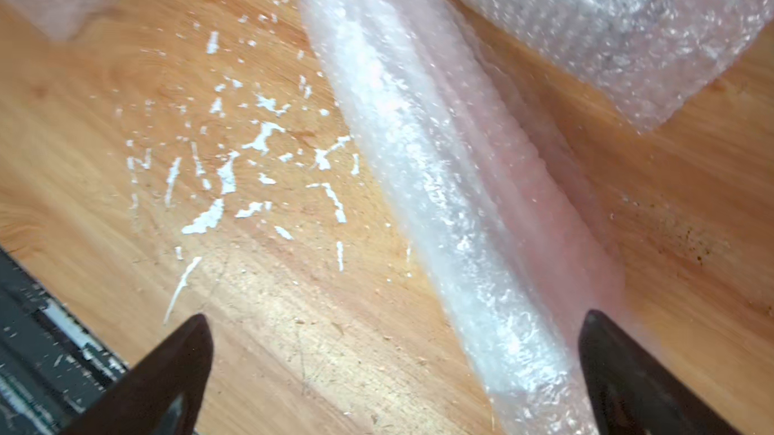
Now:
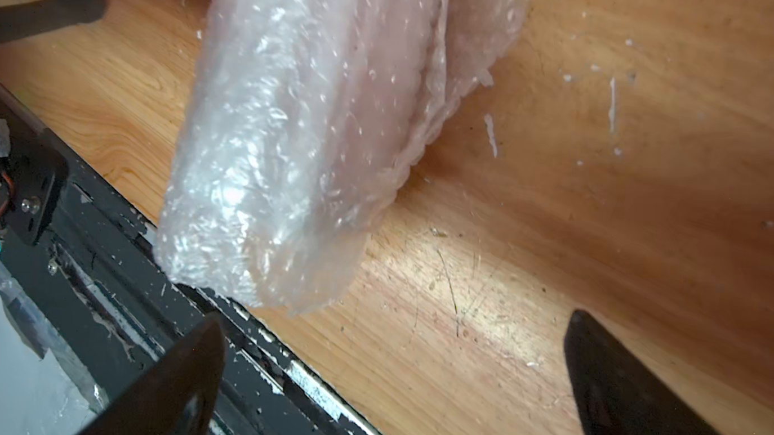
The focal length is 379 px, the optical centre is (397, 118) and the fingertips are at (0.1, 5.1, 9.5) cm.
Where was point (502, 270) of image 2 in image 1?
[336, 348]
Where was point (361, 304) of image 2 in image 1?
[237, 373]
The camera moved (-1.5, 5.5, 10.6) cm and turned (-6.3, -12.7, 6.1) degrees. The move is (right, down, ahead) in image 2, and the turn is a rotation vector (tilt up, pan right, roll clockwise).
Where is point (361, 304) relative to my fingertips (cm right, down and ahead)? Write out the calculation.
Match in image 1: (237, 373)
Lens distortion: small, but non-square pixels can throw off triangulation
Depth ≈ 19.5 cm
Right of the camera ≈ -1.8 cm
Down from the camera ≈ 9.0 cm
Offset = (right, down, depth) − fingertips = (-1.8, 9.0, 19.5) − (0.1, 5.1, 9.5) = (-1.9, 3.9, 10.0) cm
Between the fingers? no
